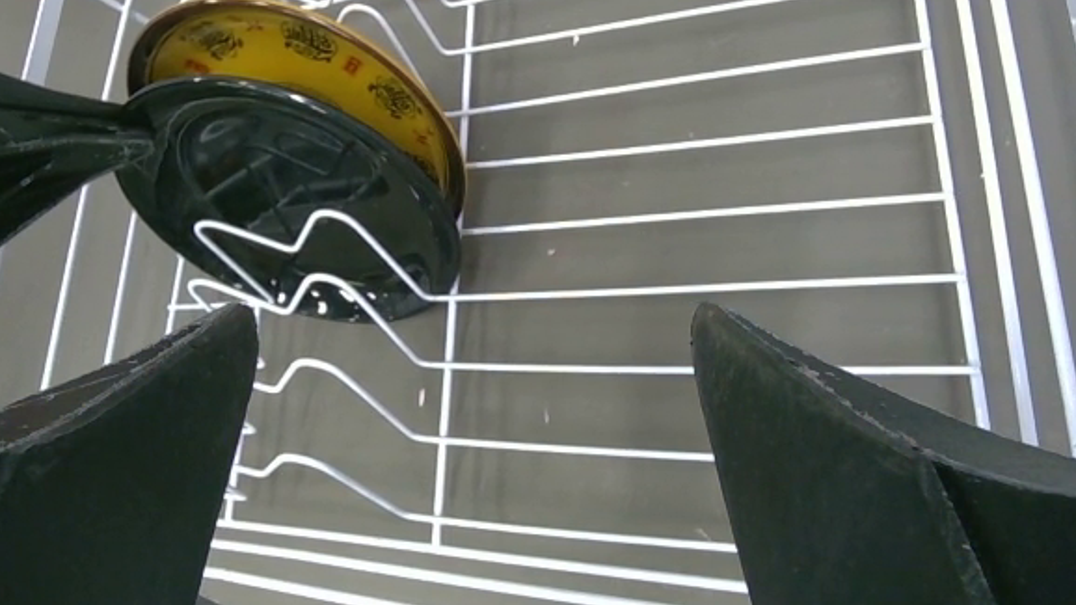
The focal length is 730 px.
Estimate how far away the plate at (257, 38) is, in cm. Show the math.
Actual size ≈ 12.6 cm
Edge pixels: (147, 24), (454, 138)
Apparent size = √((454 − 147)² + (138 − 24)²) = 327 px
Depth = focal length × actual size ÷ apparent size = 730 × 12.6 ÷ 327 = 28.1 cm
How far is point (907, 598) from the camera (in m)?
0.075
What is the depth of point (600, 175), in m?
0.326
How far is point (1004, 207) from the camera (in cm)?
25.8
